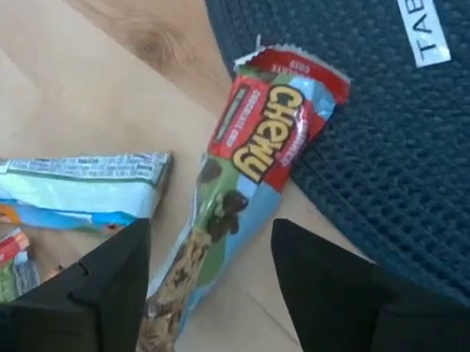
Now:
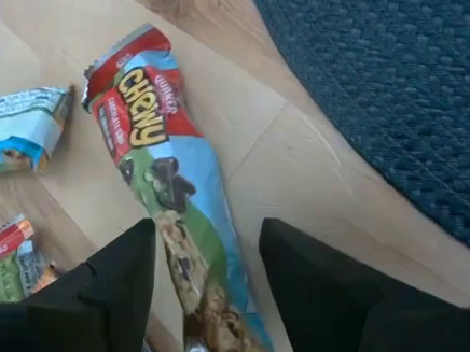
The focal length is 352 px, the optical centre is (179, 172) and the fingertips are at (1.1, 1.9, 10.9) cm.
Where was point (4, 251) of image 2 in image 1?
[1, 260]
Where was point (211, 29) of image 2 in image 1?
[189, 79]
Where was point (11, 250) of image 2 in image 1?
[7, 259]
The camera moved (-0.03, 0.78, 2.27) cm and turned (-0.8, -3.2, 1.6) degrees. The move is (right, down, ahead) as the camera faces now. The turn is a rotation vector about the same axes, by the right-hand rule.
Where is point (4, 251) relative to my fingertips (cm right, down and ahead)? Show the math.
Match in image 1: (1, 260)
Lens distortion: small
Corrected for the turn = (1, 260) rotated by (0.8, 3.2, -1.6) degrees = (28, 257)
Disparity in x = 28 - 4 = 24 px
Pixels from centre = 28 - 179 = -151 px
Depth = (focal length × move right - pixels from centre × move ahead) / disparity = (352 × (-0.03) - (-151) × 2.27) / 24 = (-10.56 - (-342.77)) / 24 = 332.21 / 24 = 13.8 cm
Right of the camera = (x - centre x) × depth / focal length = (4 - 179) × 13.8 / 352 = -6.9 cm
Down from the camera = (y - centre y) × depth / focal length = (251 - 172) × 13.8 / 352 = 3.1 cm
From the fingertips = (right, down, depth) - fingertips = (-6.9, 3.1, 13.8) - (1.1, 1.9, 10.9) = (-8.0, 1.2, 2.9) cm
Is that point where the fingertips would close? no
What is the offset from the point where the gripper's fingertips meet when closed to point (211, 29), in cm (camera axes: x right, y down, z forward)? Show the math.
Match in image 1: (189, 79)
Lens distortion: small
Corrected for the turn = (189, 79) rotated by (0.8, 3.2, -1.6) degrees = (206, 73)
Disparity in y = 73 - 29 = 44 px
Pixels from centre = 73 - 172 = -99 px
Depth = (focal length × move down - pixels from centre × move ahead) / disparity = (352 × 0.78 - (-99) × 2.27) / 44 = (274.56 - (-224.73)) / 44 = 499.29 / 44 = 11.3 cm
Right of the camera = (x - centre x) × depth / focal length = (211 - 179) × 11.3 / 352 = 1.0 cm
Down from the camera = (y - centre y) × depth / focal length = (29 - 172) × 11.3 / 352 = -4.6 cm
From the fingertips = (right, down, depth) - fingertips = (1.0, -4.6, 11.3) - (1.1, 1.9, 10.9) = (-0.1, -6.5, 0.4) cm
Is that point where the fingertips would close? no
